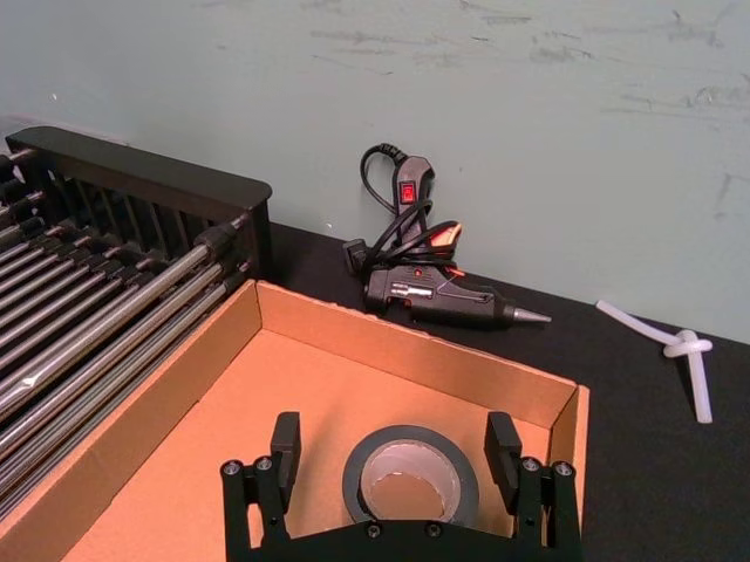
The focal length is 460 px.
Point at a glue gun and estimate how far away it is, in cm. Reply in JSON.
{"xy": [434, 287], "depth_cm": 30.7}
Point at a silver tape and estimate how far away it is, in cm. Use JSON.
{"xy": [410, 474], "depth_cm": 23.0}
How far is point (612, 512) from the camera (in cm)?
22.1
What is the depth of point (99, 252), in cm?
35.4
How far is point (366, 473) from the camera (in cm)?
20.3
